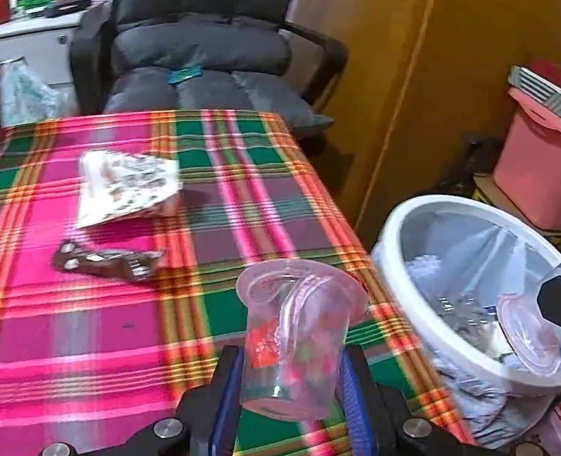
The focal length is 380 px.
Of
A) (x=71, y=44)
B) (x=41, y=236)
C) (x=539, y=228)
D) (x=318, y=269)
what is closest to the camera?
(x=318, y=269)

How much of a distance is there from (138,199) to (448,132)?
1.937 ft

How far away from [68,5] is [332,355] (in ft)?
3.16

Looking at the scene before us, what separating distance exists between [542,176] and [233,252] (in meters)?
0.58

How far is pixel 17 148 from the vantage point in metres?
0.35

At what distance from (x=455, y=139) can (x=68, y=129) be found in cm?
65.7

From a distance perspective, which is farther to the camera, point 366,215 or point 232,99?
point 366,215

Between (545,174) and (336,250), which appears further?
(545,174)

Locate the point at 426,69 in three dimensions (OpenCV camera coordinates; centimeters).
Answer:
(24.1, -27.1, 56.6)

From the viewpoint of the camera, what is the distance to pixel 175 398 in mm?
184

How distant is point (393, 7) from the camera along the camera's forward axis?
567 millimetres

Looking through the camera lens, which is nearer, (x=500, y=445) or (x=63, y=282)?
(x=63, y=282)

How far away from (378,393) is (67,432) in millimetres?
166

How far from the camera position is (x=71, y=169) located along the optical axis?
1.097ft

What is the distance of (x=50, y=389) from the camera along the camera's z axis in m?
0.17

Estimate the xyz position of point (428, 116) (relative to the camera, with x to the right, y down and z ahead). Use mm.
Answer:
(265, -206, 629)

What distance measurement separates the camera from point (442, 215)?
1.292 ft

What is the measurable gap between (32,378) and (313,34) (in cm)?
83.7

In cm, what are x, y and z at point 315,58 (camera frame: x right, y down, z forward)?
(8.0, -40.8, 84.3)

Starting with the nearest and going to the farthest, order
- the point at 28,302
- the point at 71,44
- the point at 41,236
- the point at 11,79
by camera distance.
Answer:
the point at 28,302 < the point at 41,236 < the point at 71,44 < the point at 11,79

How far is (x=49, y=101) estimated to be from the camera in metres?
0.74

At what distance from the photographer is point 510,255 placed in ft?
1.27

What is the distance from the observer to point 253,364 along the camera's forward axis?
0.354 feet
